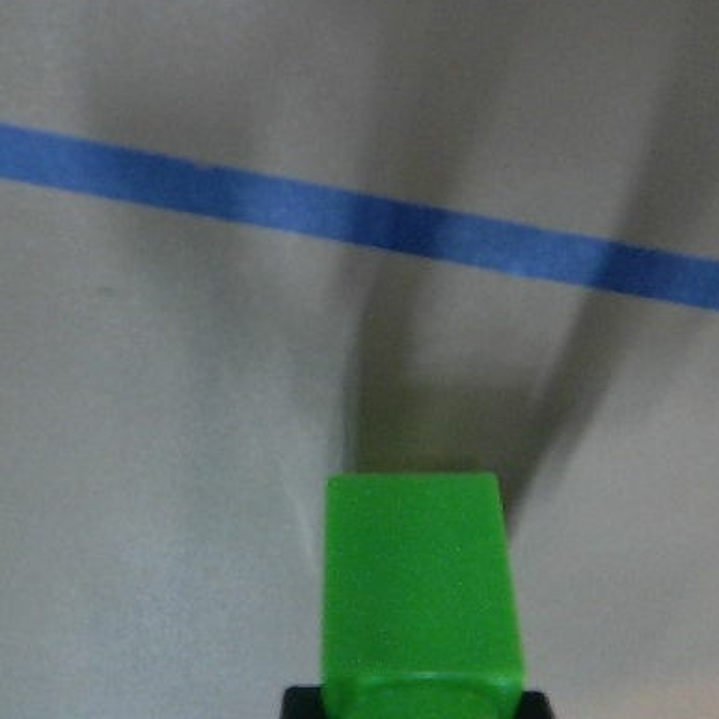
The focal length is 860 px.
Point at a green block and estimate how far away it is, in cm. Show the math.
Location: (420, 611)
Opposite edges: (325, 596), (513, 596)
Apparent span = 513 - 325 = 188 px
Actual span ≈ 3.1 cm
Depth = focal length * actual span / apparent span = 860 * 3.1 / 188 = 14.2 cm
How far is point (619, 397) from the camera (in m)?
0.163
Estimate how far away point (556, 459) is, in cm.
17.4
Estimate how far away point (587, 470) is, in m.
0.176
